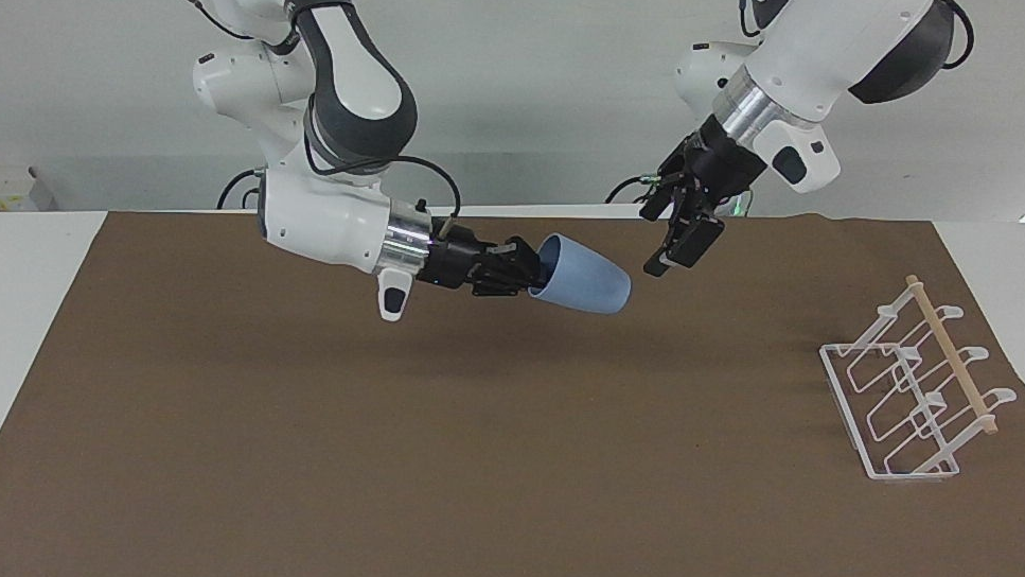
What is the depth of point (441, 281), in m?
0.740
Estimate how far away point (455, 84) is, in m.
1.706
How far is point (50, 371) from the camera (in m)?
1.020
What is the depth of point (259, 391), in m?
1.009
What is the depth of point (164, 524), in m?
0.885
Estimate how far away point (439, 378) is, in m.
1.030
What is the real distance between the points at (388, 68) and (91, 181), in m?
1.694
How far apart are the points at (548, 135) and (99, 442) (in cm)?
137.2
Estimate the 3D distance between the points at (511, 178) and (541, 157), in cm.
11.1
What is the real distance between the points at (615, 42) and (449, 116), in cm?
46.9
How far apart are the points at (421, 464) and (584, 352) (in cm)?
32.3
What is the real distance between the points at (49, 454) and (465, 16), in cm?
126.3
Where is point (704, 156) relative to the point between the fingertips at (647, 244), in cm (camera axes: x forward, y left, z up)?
-12.0, -2.7, 6.5
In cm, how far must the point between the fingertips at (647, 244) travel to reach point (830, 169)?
20.7
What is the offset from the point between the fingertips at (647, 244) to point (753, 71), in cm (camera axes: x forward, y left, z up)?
-17.1, -5.3, 12.5
